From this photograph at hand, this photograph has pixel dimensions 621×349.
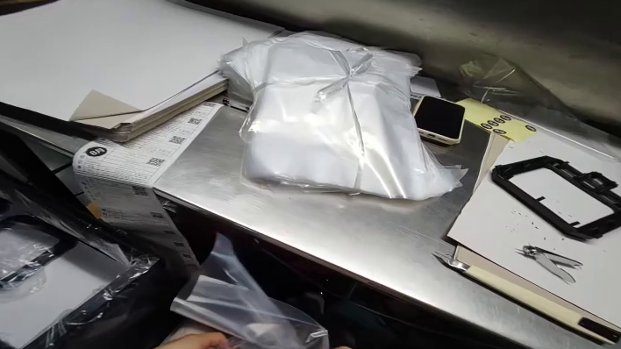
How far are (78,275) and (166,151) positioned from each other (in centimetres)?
33.1

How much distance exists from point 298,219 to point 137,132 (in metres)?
0.205

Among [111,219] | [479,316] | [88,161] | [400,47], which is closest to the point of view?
[479,316]

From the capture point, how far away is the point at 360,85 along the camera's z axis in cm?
40.0

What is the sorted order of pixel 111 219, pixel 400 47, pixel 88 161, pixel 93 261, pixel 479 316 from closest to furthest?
pixel 479 316, pixel 88 161, pixel 111 219, pixel 93 261, pixel 400 47

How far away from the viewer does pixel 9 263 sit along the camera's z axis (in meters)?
0.334

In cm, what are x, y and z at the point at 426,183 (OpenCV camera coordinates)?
(12.3, 1.6, 32.6)

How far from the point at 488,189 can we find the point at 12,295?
2.245 ft

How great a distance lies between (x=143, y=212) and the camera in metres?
0.289

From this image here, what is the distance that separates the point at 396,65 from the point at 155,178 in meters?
0.420

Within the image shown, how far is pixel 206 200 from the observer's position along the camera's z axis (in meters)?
0.254

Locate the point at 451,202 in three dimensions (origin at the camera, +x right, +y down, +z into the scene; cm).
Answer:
(15.6, 4.5, 33.6)

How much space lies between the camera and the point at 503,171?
0.394 metres

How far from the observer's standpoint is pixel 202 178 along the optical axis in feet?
0.902

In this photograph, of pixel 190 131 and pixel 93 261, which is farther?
pixel 93 261

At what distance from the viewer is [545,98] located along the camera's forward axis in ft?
2.033

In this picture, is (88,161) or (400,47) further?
(400,47)

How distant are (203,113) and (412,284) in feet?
1.135

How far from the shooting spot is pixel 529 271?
27.4 cm

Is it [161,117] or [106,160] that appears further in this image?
[161,117]

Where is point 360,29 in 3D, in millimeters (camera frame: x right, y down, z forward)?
(82, -342, 615)

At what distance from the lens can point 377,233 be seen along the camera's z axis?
271 mm

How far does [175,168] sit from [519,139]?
19.83 inches
